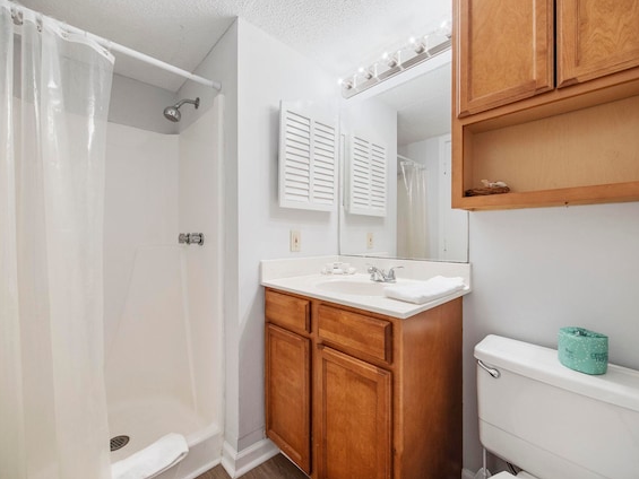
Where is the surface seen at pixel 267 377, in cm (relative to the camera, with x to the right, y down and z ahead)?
(-27, 73, 151)

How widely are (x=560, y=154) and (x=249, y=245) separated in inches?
53.6

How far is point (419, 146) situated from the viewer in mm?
1470

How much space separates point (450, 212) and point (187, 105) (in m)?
1.86

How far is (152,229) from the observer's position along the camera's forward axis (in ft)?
6.83

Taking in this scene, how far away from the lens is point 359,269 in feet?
5.71

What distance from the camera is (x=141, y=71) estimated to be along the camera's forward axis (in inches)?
76.4

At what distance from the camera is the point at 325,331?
1173mm

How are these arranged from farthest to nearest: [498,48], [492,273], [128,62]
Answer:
[128,62]
[492,273]
[498,48]

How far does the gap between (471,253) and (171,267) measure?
1887mm

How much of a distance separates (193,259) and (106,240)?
0.61 metres

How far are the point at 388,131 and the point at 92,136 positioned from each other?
140 cm

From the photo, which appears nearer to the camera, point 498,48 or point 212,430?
point 498,48

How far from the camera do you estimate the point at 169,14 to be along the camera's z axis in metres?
1.43

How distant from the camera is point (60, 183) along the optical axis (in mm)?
1016

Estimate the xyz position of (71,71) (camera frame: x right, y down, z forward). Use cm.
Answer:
(-91, -62, 108)

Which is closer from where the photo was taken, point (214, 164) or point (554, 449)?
point (554, 449)

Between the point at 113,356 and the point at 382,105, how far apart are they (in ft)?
7.51

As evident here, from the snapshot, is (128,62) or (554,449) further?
(128,62)

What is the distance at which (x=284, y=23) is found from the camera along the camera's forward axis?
1.47 meters

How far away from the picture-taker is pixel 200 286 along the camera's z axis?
1.77m

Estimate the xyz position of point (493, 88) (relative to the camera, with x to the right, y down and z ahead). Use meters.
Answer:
(0.61, -0.52, 0.98)

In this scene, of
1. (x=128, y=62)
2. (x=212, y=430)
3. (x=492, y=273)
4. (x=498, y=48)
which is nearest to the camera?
(x=498, y=48)
